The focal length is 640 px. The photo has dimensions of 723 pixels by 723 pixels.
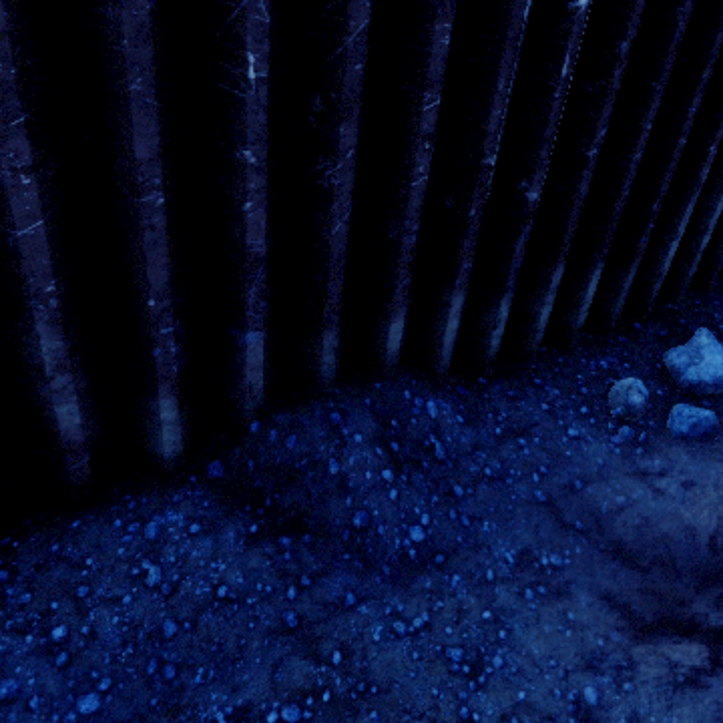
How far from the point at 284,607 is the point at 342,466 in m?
0.85

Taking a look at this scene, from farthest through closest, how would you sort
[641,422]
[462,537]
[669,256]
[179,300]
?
[669,256] > [641,422] > [462,537] > [179,300]

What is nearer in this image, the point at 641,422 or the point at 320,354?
the point at 320,354

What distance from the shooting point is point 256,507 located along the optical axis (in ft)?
14.3

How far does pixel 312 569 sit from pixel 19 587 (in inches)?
61.1

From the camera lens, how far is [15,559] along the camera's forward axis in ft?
13.3

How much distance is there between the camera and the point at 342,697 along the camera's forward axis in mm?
3896

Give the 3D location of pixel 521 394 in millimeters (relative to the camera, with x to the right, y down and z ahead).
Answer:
(1358, 254, 5330)

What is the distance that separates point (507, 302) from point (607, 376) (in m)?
1.40

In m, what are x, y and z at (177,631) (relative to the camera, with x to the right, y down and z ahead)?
(-0.96, 1.43, 3.97)

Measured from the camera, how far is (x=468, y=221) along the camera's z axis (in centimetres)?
417

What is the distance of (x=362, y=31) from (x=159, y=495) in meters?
2.98

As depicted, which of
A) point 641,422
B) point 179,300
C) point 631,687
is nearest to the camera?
point 179,300

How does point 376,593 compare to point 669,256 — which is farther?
point 669,256

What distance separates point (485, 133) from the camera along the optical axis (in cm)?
375

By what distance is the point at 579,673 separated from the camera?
13.2 ft

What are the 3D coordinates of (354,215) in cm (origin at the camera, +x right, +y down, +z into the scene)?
(-3, -88, 379)

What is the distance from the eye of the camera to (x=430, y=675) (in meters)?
3.97

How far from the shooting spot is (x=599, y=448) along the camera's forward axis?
16.7 ft

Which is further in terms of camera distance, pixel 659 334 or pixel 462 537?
pixel 659 334

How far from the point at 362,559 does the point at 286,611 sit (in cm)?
53

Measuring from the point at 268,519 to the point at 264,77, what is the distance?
2678 mm

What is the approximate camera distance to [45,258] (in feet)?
10.2
